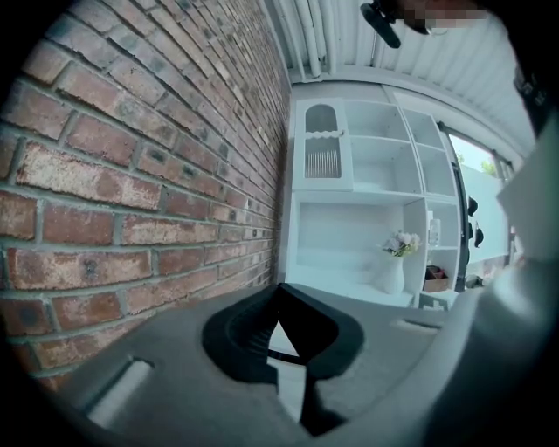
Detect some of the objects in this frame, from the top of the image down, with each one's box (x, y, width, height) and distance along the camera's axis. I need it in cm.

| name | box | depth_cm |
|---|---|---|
| white cabinet | [286, 99, 174, 207] | 78.8 |
| white vase | [376, 254, 28, 41] | 54.1 |

